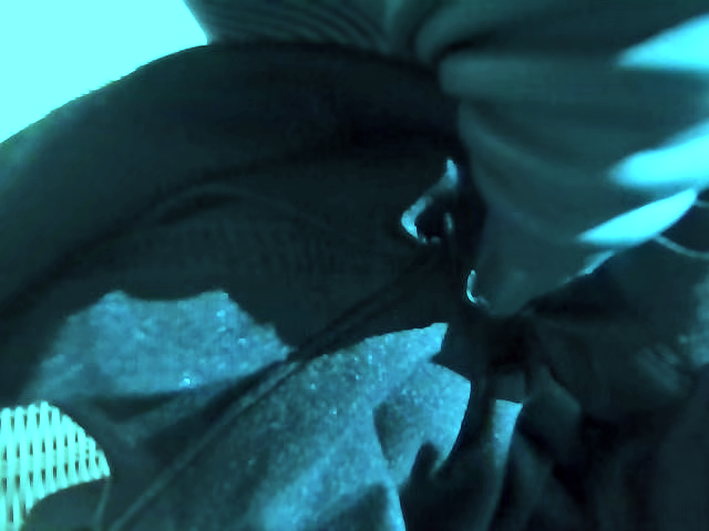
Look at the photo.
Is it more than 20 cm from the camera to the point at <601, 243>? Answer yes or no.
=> No
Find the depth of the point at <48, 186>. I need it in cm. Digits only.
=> 7.4
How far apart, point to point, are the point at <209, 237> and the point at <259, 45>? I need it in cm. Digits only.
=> 4.1
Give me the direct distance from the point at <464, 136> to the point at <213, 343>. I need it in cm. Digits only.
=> 6.7
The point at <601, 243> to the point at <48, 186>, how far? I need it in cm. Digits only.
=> 11.9
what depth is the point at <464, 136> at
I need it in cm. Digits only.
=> 7.5
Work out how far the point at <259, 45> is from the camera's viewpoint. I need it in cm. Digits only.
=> 7.2
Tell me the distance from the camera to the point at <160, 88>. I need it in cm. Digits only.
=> 6.8
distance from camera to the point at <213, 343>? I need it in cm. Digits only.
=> 6.5
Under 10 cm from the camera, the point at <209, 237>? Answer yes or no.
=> Yes
